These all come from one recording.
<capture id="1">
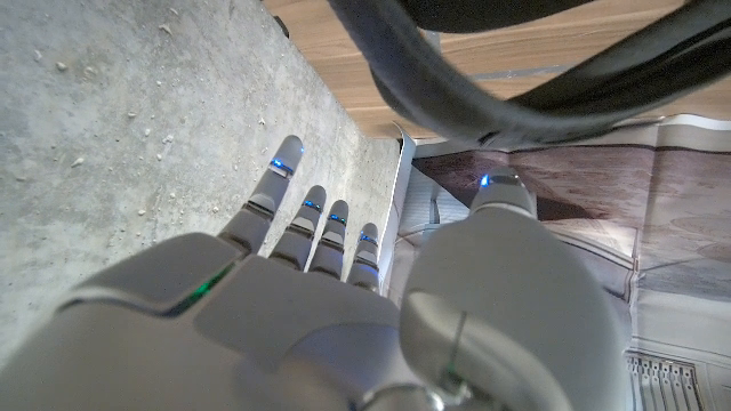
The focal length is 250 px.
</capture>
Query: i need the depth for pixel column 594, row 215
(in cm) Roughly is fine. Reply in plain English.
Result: It's about 47 cm away.
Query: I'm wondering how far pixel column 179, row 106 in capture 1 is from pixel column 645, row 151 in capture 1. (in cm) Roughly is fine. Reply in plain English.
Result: Somewhere around 75 cm.
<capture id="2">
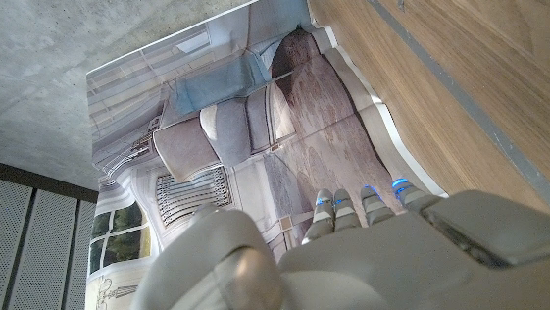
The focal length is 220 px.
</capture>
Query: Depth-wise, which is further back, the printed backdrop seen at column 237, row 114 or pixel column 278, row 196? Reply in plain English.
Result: The printed backdrop seen at column 237, row 114, by depth.
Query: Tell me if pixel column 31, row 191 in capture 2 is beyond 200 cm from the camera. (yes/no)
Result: No
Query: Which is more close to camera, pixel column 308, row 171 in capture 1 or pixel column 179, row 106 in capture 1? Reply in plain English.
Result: The closer one is pixel column 179, row 106 in capture 1.
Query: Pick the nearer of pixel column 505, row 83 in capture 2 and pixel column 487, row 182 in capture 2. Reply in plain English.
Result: Closer: pixel column 505, row 83 in capture 2
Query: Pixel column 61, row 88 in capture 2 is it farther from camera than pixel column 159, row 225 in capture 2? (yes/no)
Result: Yes
